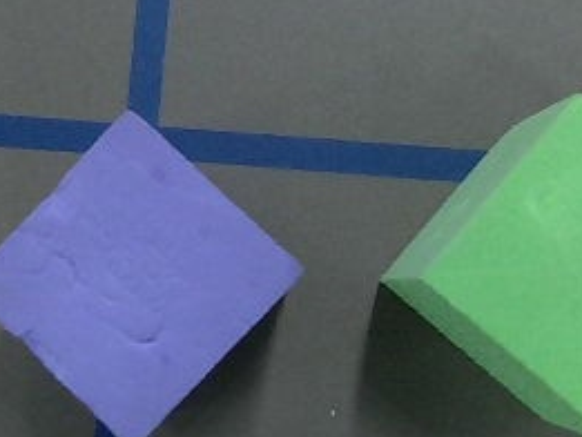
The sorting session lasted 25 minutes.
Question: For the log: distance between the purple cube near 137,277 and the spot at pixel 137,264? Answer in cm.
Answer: 0.3 centimetres

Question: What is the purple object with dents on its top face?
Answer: A block

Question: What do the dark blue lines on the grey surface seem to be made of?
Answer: Tape

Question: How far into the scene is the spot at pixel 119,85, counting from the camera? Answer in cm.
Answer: 30.8 centimetres

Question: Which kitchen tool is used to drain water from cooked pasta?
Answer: A colander

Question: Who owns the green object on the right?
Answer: The photo can't tell us who owns it.

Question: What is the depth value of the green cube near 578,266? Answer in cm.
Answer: 25.1 centimetres

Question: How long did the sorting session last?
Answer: The sorting session lasted 25 minutes.

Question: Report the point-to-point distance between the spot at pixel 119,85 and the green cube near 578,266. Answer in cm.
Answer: 14.1 centimetres

